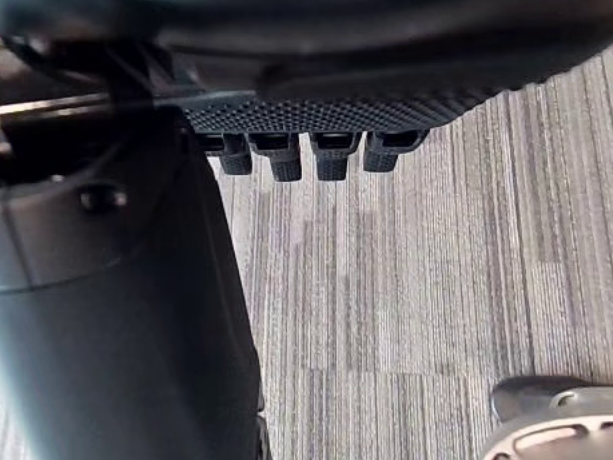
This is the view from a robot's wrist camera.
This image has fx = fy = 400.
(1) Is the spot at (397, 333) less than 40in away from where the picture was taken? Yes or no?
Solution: yes
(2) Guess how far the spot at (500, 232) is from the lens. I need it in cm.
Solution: approximately 58.9cm
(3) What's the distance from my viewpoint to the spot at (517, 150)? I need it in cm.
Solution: approximately 60.7cm
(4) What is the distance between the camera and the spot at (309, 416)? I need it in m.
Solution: approximately 0.611m
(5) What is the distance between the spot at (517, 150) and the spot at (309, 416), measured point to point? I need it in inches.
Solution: approximately 19.9in
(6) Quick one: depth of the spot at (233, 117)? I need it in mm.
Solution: approximately 60mm
